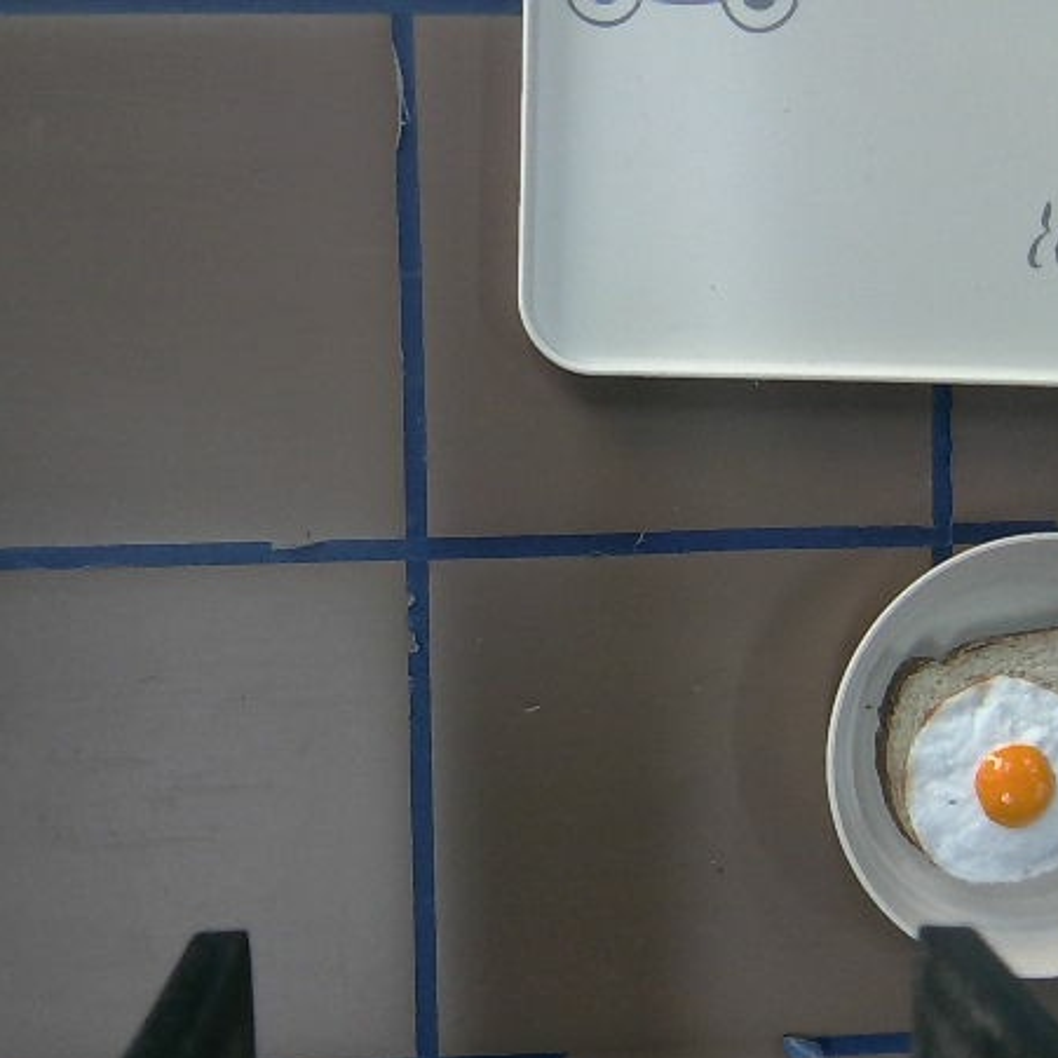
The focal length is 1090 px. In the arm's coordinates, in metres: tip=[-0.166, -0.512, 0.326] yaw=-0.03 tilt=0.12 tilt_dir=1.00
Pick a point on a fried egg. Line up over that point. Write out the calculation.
Fried egg: at (1007, 772)
Going straight down, the gripper lands at: (478, 689)
Gap right in the image ~ 0.227 m
Gap up in the image ~ -0.039 m
Image right, in the arm's axes = (cos(yaw), sin(yaw)) = (cos(-0.03), sin(-0.03)) = (1.000, -0.030)
Image up, in the arm's axes = (-sin(yaw), cos(yaw)) = (0.030, 1.000)
Move = gap right * image right + gap up * image up = 0.227 * (1.000, -0.030) + (-0.039) * (0.030, 1.000) = (0.226, -0.046) m
New position = tip + move = (-0.166, -0.512) + (0.226, -0.046) = (0.060, -0.558) m
Length of the move = sqrt(0.226**2 + (-0.046)**2) = 0.231 m
Lined up to begin with (within 0.02 m)? 0.231 >= 0.02, so no
